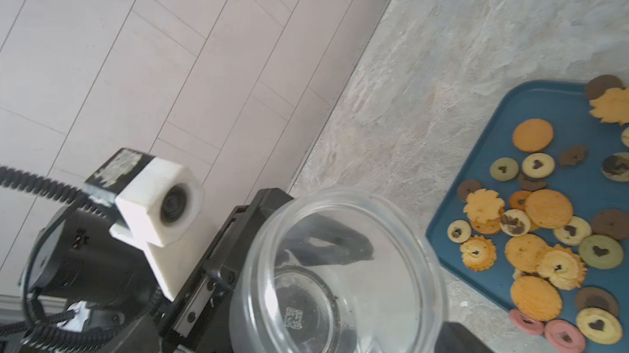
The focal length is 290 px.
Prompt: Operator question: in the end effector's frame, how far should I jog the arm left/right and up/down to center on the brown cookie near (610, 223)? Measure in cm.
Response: 33.1 cm right / 9.8 cm down

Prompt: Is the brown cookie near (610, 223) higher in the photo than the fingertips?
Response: yes

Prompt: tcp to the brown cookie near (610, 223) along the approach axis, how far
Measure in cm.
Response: 19.2 cm

